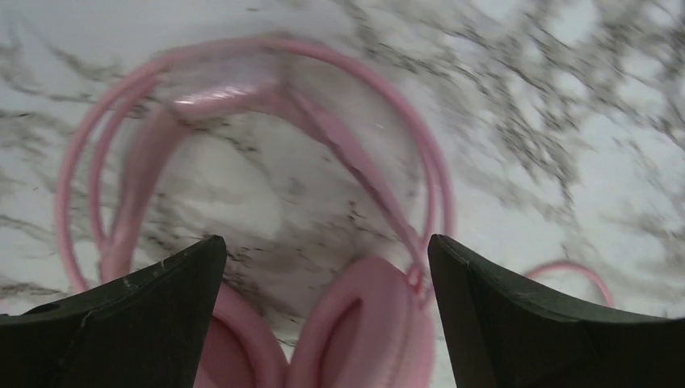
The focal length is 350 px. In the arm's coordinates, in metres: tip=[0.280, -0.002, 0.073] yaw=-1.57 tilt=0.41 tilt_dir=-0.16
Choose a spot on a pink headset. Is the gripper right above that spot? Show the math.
Pink headset: pixel (367, 337)
Where the gripper would land: (325, 183)
Error right in the image ≈ 0.016 m
Error up in the image ≈ -0.046 m
Image right, in the arm's axes = (cos(yaw), sin(yaw)) = (cos(-1.57), sin(-1.57)) = (0.001, -1.000)
Image up, in the arm's axes = (-sin(yaw), cos(yaw)) = (1.000, 0.001)
Move = error right · image right + error up · image up = 0.016 · (0.001, -1.000) + (-0.046) · (1.000, 0.001) = (-0.046, -0.016) m
Goal = tip + move = (0.280, -0.002) + (-0.046, -0.016) = (0.234, -0.018) m
Distance to move = √((-0.046)² + (-0.016)²) = 0.049 m
Lined up (within 0.02 m)? 0.049 ≥ 0.02, so no
